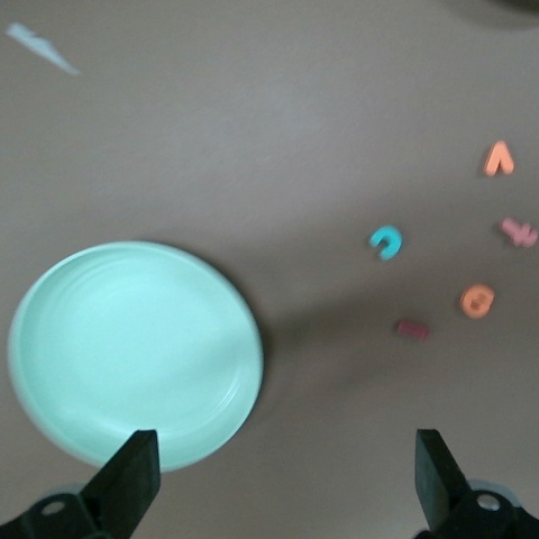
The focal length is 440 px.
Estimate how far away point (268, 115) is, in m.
0.34
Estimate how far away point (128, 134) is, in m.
0.34
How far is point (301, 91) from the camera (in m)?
0.34
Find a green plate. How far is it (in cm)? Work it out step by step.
Position in the image: (133, 354)
Edges: (8, 346), (263, 363)
Size in the image = sqrt((263 - 8)**2 + (363 - 346)**2) = 256 px
Real size ~ 20.1 cm
Depth = focal length * real size / size in the image = 440 * 20.1 / 256 = 34.5 cm
